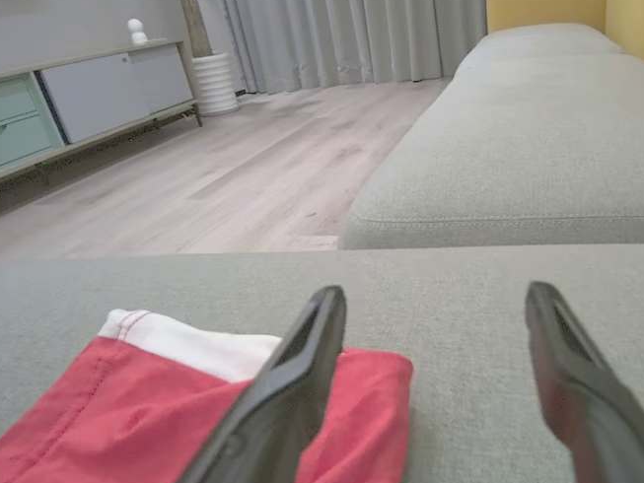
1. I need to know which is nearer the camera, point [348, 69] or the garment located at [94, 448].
The garment located at [94, 448].
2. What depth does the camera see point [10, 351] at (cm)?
37.7cm.
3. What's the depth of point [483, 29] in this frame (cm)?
316.4cm.
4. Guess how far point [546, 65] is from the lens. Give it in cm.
110.4cm.
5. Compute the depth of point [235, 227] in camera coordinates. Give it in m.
1.551m.
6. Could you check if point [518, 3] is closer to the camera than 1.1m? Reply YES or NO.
NO.
